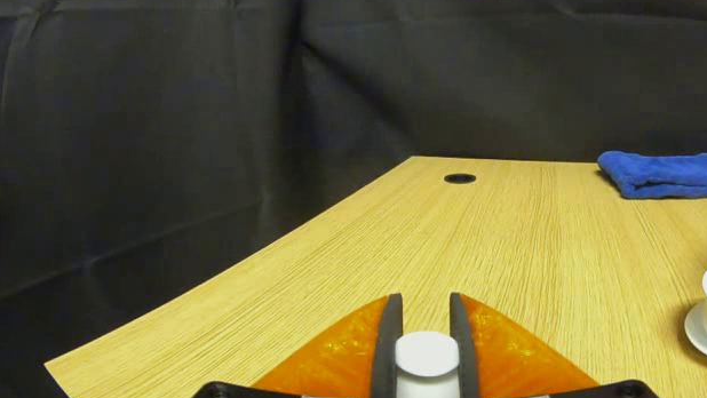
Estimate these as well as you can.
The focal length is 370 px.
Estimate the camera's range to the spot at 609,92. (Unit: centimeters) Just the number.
53.0
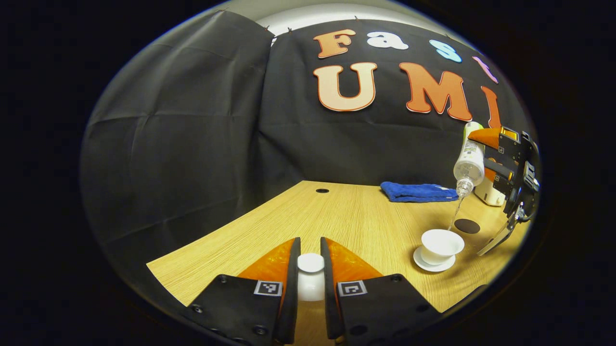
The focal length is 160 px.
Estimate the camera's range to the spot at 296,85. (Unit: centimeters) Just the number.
70.6
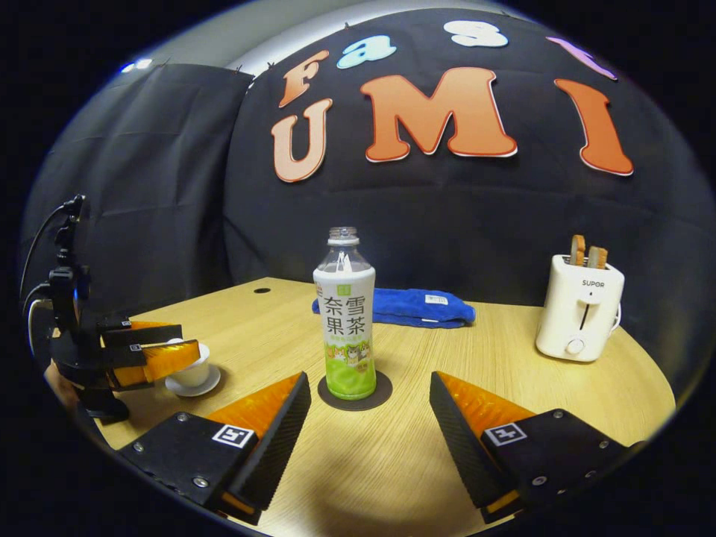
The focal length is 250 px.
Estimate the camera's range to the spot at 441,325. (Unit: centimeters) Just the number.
39.7
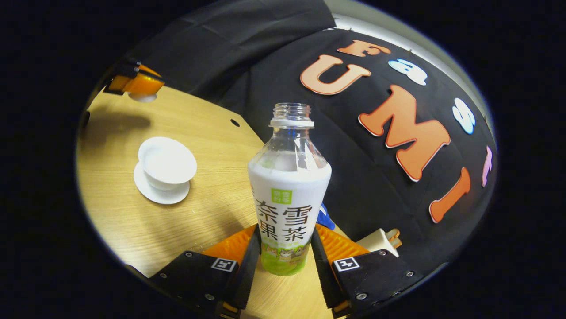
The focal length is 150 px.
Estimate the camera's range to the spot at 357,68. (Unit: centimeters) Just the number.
42.3
